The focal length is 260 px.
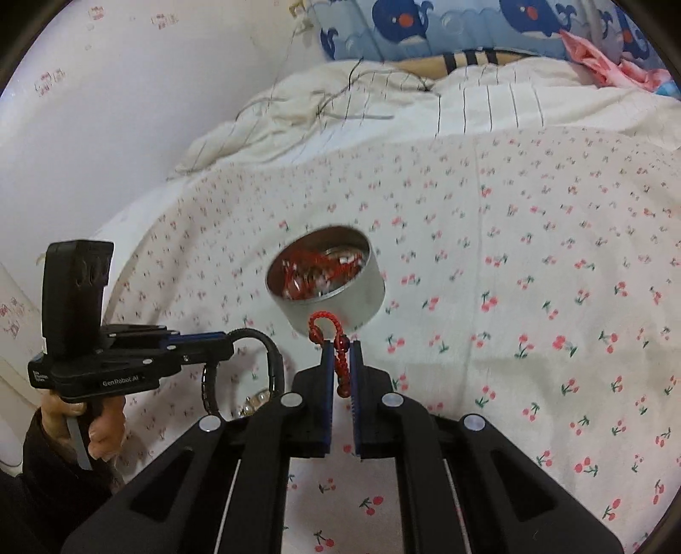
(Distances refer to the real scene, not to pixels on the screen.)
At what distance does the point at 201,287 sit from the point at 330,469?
12.26 inches

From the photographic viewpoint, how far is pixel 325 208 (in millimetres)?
354

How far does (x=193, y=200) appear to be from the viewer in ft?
1.535

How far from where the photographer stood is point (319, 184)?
0.410 meters

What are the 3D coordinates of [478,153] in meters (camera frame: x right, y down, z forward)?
(0.187, -0.182, 0.292)

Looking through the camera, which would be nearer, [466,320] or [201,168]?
[466,320]

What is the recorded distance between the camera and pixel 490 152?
281mm

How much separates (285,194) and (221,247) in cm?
14.6

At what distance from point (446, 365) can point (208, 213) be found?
0.524 m

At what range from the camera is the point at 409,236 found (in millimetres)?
261

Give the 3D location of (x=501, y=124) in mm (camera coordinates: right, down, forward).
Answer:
(305, -308, 360)

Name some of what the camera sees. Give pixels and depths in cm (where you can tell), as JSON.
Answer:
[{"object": "red beaded cord bracelet", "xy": [342, 344]}, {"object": "black braided bracelet", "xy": [274, 362]}, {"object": "white wall", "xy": [106, 127]}, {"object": "round metal tin", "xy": [345, 311], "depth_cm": 20.1}, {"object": "pearl bracelet", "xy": [253, 403]}]

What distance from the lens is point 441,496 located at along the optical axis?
0.040 metres

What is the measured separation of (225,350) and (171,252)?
0.341 meters

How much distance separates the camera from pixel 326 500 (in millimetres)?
127

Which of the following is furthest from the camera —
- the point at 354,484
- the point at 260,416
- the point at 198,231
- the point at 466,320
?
the point at 198,231

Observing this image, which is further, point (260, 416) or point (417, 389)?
point (417, 389)

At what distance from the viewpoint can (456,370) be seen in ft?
0.487
